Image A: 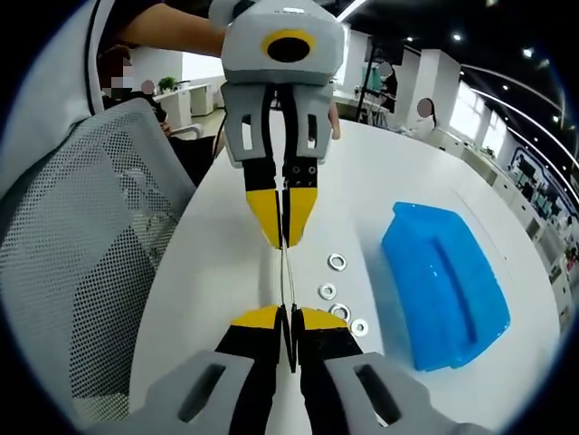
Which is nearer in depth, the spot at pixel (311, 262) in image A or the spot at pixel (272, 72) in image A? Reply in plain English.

The nearer one is the spot at pixel (272, 72) in image A.

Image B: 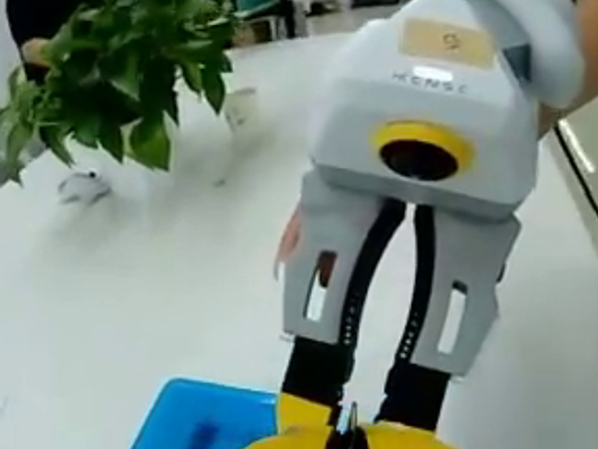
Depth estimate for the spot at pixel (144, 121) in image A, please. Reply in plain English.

Roughly 0.157 m.

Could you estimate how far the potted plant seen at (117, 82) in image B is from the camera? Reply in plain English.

0.473 m, roughly.

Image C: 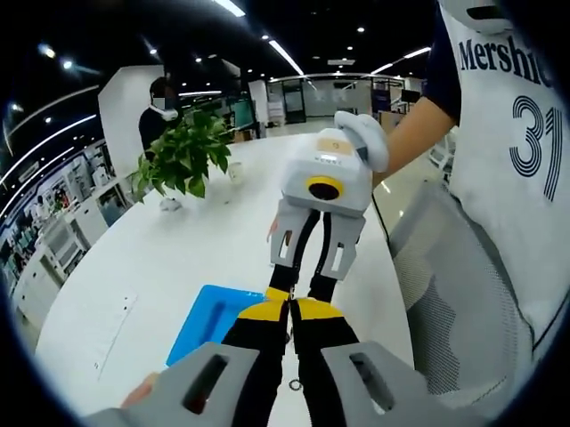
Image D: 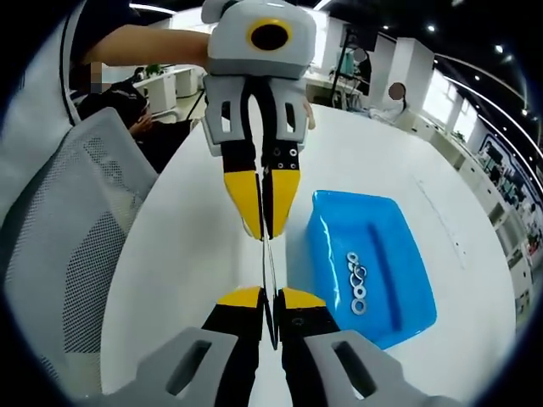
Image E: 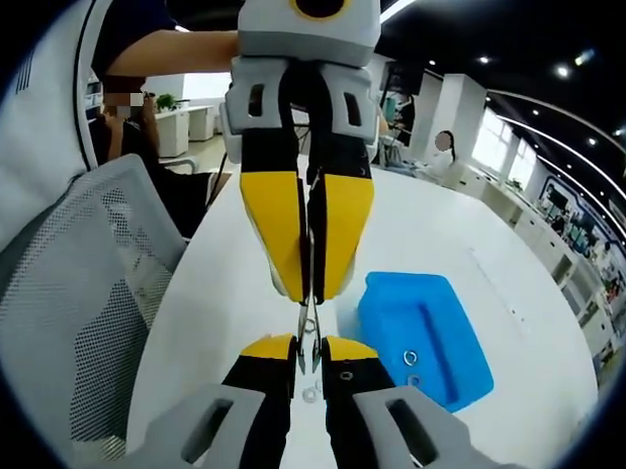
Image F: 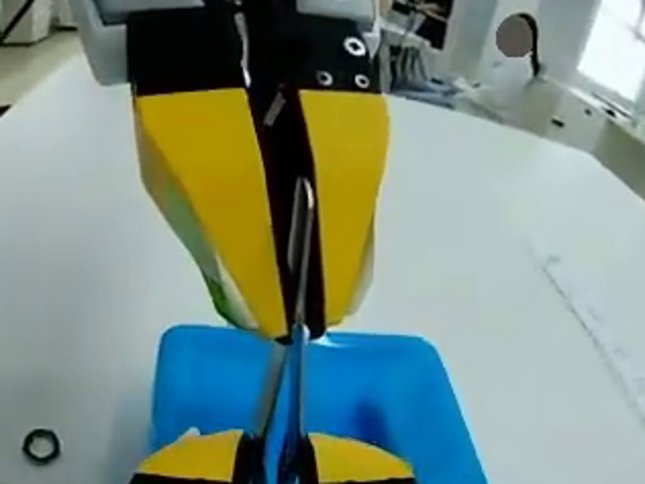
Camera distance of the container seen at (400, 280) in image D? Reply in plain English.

Roughly 0.163 m.

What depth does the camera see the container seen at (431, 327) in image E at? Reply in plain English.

It's about 0.230 m away.

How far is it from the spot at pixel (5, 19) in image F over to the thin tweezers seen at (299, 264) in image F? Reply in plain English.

My estimate is 4.254 m.

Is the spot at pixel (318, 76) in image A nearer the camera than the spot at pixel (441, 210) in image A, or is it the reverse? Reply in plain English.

That would be the spot at pixel (318, 76) in image A.

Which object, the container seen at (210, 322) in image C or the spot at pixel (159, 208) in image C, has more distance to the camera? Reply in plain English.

the spot at pixel (159, 208) in image C

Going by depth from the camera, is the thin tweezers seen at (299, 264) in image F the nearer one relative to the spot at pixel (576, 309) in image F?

Yep

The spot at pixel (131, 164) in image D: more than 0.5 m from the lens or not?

Nope

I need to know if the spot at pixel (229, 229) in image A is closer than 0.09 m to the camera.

Nope

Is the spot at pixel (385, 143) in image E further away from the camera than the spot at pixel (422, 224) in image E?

Yep

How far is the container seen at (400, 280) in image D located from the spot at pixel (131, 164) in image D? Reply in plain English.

approx 0.412 m

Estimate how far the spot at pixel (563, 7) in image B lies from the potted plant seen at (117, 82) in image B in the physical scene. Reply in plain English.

Around 0.484 m.

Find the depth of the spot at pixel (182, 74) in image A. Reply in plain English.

2.865 m or so.

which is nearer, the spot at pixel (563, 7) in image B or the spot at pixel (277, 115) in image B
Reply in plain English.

Should be the spot at pixel (563, 7) in image B.

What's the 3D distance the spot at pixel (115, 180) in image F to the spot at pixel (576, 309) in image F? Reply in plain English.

Estimated: 0.430 m.

